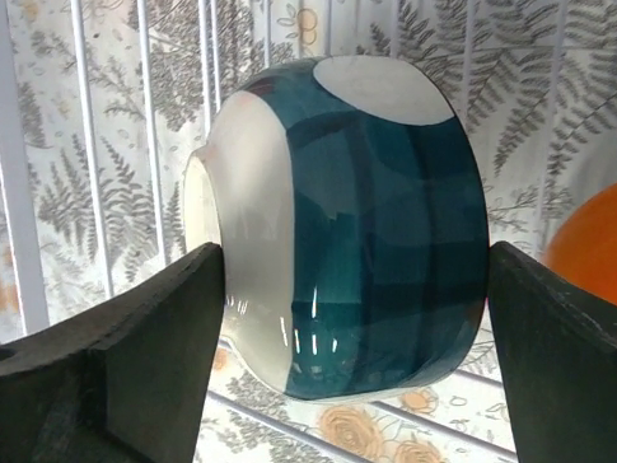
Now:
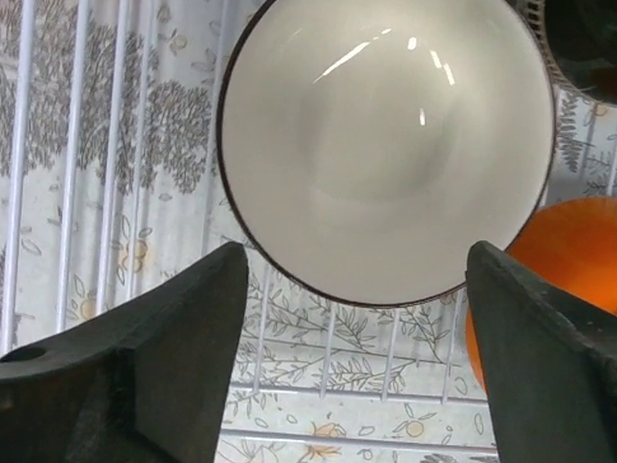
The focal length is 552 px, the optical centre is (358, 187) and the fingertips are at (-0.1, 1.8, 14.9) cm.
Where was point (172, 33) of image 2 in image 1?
out of view
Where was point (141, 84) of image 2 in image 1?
[243, 42]
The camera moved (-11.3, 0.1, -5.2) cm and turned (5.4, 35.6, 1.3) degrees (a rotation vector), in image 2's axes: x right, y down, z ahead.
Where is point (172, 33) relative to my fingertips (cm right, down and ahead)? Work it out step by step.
Same point in image 1: out of view, so can't triangulate
Depth by eye ≈ 24.8 cm
Right of the camera = (x - centre x) · depth / focal length = (172 - 358) · 24.8 / 552 = -8.4 cm
Down from the camera = (y - centre y) · depth / focal length = (33 - 187) · 24.8 / 552 = -6.9 cm
From the fingertips = (right, down, depth) - fingertips = (-8.4, -6.9, 24.8) - (-0.1, 1.8, 14.9) = (-8.3, -8.7, 9.9) cm
Would closing now pinch that exact spot? no
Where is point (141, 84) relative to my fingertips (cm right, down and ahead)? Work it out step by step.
Same point in image 1: (243, 42)
Lens distortion: small
With the camera's turn undone = (243, 42) rotated by (-5.4, -35.6, -1.3) degrees = (-236, 56)
Shift in x = -236 - 141 = -377 px
Pixels from centre = -236 - 358 = -594 px
Depth = (focal length · move right - pixels from centre · move ahead) / shift = (552 · (-11.3) - (-594) · (-5.2)) / (-377) = (-6237.6 - 3088.8) / (-377) = -9326.4 / (-377) = 24.7 cm
Right of the camera = (x - centre x) · depth / focal length = (141 - 358) · 24.7 / 552 = -9.7 cm
Down from the camera = (y - centre y) · depth / focal length = (84 - 187) · 24.7 / 552 = -4.6 cm
From the fingertips = (right, down, depth) - fingertips = (-9.7, -4.6, 24.7) - (-0.1, 1.8, 14.9) = (-9.6, -6.4, 9.8) cm
Would closing now pinch that exact spot? no
